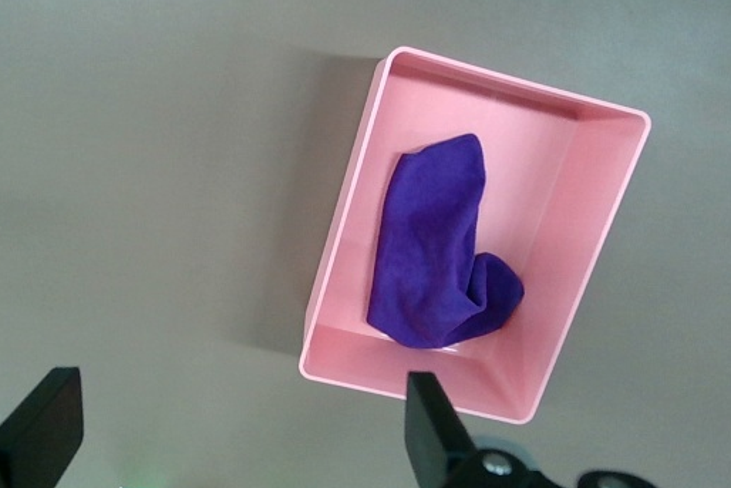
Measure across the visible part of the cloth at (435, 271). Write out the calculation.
Physical size ~ 21.9 cm
Edges: (401, 156), (456, 341)
Size in pixels = sqrt((456 - 401)**2 + (341 - 156)**2) = 193 px
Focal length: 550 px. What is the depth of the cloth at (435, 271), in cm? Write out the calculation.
Depth = focal length * physical size / size in pixels = 550 * 21.9 / 193 = 62.4 cm
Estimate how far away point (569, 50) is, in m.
0.559
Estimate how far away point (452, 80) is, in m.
0.562
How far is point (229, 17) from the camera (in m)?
0.548
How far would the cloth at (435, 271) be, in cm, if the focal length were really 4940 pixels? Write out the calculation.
Depth = focal length * physical size / size in pixels = 4940 * 21.9 / 193 = 560.5 cm
